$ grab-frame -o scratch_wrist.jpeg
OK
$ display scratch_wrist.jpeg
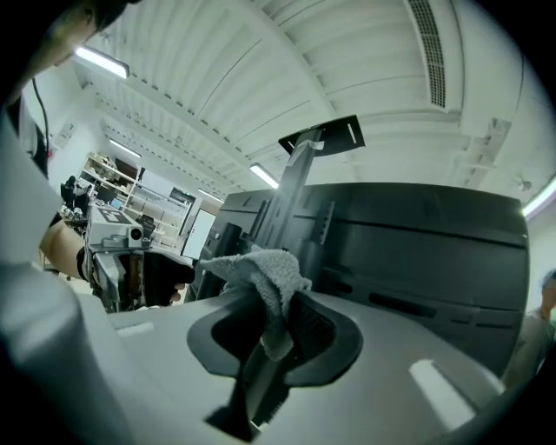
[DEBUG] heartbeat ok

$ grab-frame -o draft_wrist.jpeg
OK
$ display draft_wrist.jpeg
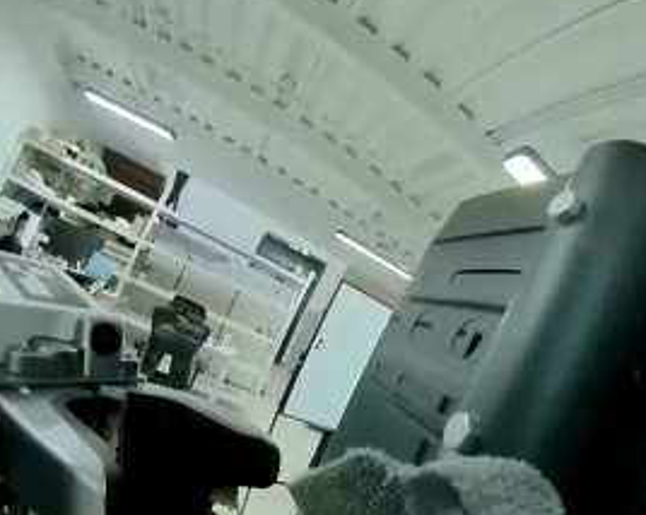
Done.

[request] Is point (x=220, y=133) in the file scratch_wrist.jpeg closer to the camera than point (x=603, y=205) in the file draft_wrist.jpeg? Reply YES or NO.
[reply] NO.
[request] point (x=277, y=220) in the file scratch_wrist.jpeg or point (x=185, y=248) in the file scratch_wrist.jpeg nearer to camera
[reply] Point (x=277, y=220) in the file scratch_wrist.jpeg.
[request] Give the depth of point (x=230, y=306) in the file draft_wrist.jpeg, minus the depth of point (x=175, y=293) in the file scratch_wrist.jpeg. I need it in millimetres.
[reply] 4704 mm.
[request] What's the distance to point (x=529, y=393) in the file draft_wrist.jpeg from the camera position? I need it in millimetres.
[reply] Approximately 91 mm.
